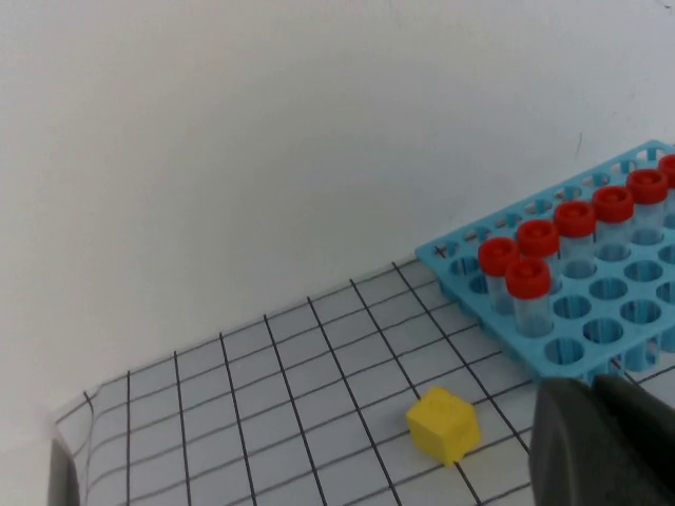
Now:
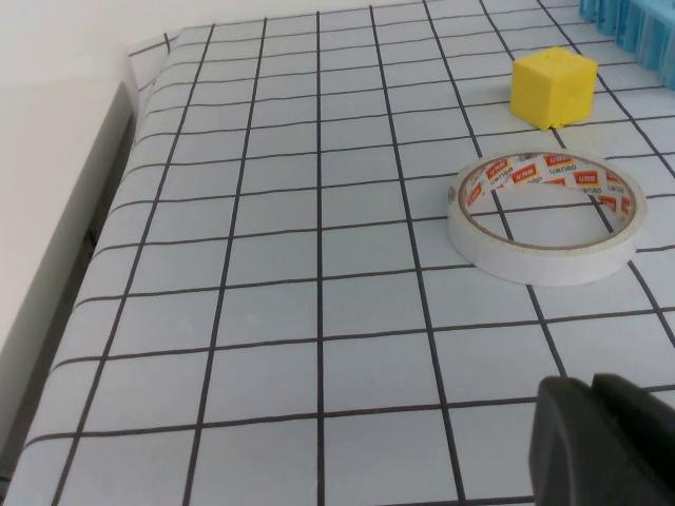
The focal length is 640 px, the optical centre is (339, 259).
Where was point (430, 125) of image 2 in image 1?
[353, 479]
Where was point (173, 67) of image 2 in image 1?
[103, 446]
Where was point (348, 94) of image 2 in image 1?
[272, 449]
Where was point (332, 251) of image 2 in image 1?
out of view
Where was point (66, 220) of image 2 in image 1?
out of view
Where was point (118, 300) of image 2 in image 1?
out of view
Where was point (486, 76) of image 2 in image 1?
[385, 397]
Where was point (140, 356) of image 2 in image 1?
out of view
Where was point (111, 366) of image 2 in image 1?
out of view
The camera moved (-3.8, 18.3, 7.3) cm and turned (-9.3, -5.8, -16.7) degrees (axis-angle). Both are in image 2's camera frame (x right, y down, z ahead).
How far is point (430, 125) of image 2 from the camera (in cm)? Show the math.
Match in image 1: (353, 479)
Lens distortion: small
With the camera's turn undone = (353, 479) rotated by (9.3, 5.8, 16.7) degrees = (369, 374)
Parallax in y = 374 - 125 = 249 px
Pixels from centre = 374 - 259 = 115 px
Depth = (focal length * move down - pixels from centre * move ahead) / parallax = (640 * 18.3 - 115 * 7.3) / 249 = (11712 - 839.5) / 249 = 10872.5 / 249 = 43.7 cm
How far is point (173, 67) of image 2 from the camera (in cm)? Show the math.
Match in image 1: (103, 446)
Lens distortion: small
With the camera's turn undone = (103, 446) rotated by (9.3, 5.8, 16.7) degrees = (152, 273)
Parallax in y = 273 - 67 = 206 px
Pixels from centre = 273 - 259 = 14 px
Depth = (focal length * move down - pixels from centre * move ahead) / parallax = (640 * 18.3 - 14 * 7.3) / 206 = (11712 - 102.2) / 206 = 11609.8 / 206 = 56.4 cm
